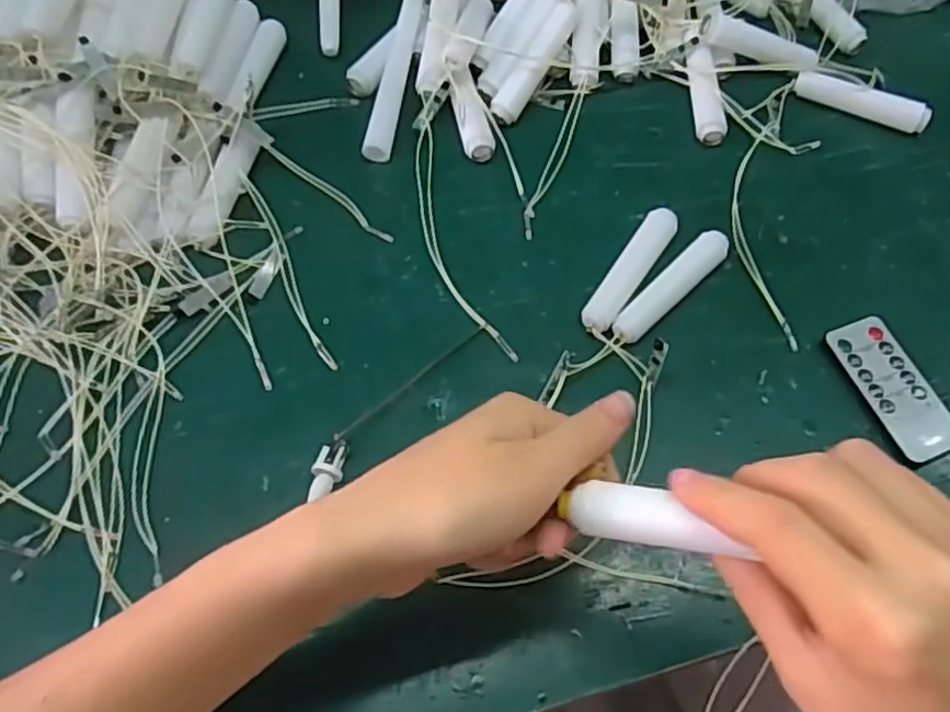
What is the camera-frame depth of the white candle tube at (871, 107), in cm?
49.3
